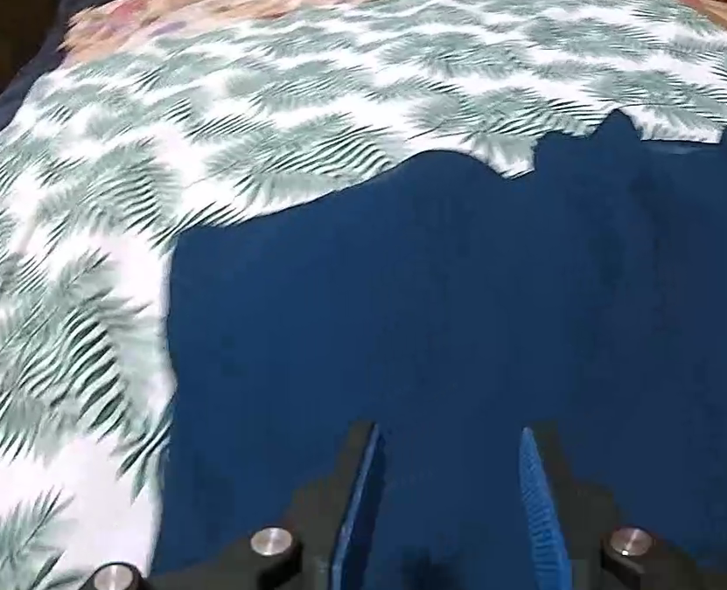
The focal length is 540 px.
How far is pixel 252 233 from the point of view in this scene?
1.230ft

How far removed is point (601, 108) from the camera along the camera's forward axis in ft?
1.657

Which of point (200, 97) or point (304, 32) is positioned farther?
point (304, 32)

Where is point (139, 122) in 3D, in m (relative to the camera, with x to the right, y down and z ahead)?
(-0.284, -0.209, 0.603)

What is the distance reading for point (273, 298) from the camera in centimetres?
32.1

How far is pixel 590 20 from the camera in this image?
69.8 centimetres

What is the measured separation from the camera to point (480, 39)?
696 mm

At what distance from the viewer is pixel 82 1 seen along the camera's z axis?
4.377 ft

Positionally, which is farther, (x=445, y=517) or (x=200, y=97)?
(x=200, y=97)

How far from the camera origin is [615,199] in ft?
1.192

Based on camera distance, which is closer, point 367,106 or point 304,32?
point 367,106

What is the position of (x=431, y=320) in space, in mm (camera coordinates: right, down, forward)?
(37, 14, 291)

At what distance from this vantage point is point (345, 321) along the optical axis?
11.78 inches

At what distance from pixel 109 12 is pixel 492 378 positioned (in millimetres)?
1572

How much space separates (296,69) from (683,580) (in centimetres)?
73.2

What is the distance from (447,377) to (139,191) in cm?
35.5

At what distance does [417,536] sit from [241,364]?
0.441 feet
